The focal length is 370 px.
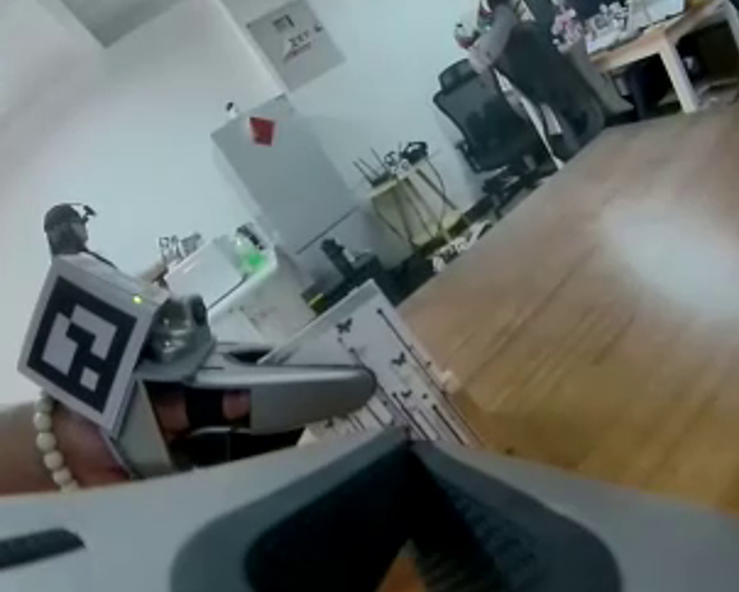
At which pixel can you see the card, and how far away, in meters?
[397, 377], 0.228 meters

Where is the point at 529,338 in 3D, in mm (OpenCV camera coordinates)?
(136, 39, 302)

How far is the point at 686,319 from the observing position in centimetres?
20.3

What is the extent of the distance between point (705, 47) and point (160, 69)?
3.689 meters

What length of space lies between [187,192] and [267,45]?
1.150 m

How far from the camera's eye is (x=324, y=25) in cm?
219.2

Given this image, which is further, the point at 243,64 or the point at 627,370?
the point at 243,64

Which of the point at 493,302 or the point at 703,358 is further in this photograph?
the point at 493,302

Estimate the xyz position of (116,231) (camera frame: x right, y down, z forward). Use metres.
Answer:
(-1.774, -0.403, 2.320)

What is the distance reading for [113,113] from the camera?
215.4 cm

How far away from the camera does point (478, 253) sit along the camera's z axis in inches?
19.76

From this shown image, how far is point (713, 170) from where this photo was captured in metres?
0.281

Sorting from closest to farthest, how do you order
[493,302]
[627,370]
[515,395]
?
[627,370] < [515,395] < [493,302]

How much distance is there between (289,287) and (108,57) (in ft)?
7.106

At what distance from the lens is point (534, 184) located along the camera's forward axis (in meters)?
2.357

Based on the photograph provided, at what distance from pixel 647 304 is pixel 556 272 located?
0.115 metres

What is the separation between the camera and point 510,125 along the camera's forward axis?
7.746 feet

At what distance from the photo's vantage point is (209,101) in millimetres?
2274
